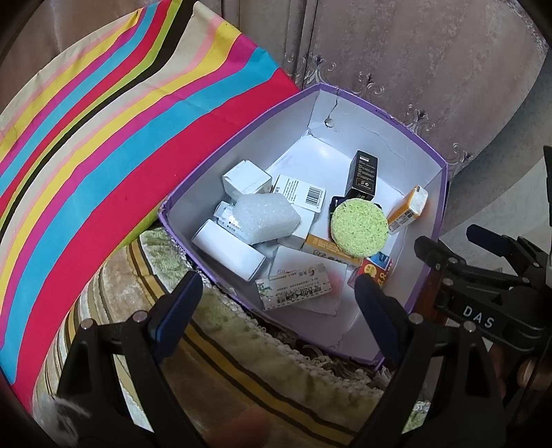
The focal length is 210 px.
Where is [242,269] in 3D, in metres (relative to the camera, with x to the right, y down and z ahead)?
(-0.039, 0.058, 0.224)

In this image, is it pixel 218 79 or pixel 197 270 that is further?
pixel 218 79

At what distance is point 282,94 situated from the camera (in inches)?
10.80

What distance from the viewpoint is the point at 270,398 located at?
7.6 cm

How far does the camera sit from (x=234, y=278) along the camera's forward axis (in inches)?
9.07

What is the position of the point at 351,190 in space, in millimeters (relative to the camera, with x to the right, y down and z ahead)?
(105, -38, 294)

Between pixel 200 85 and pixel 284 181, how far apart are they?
0.210 metres

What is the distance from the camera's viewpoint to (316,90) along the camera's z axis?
28.6cm

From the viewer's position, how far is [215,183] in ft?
0.766

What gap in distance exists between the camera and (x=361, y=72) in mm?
701

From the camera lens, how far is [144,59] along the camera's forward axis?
309mm

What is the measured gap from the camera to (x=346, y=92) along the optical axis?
0.907ft

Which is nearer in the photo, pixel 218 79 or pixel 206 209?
pixel 206 209

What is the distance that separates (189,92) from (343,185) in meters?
0.290

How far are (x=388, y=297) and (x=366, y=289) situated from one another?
13 mm

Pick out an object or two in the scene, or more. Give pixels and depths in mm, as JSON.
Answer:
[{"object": "striped cushion", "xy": [104, 138], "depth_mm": 221}, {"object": "green-yellow towel", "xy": [242, 362], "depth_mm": 91}, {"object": "black carton", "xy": [362, 176], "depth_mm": 299}, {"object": "round green sponge", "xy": [360, 227], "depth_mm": 251}, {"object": "orange-white carton", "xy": [409, 209], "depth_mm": 242}, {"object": "white foam block", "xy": [266, 218], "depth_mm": 209}]

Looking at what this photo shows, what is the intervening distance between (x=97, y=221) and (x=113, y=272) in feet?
0.313

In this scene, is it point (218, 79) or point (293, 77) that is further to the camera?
point (293, 77)
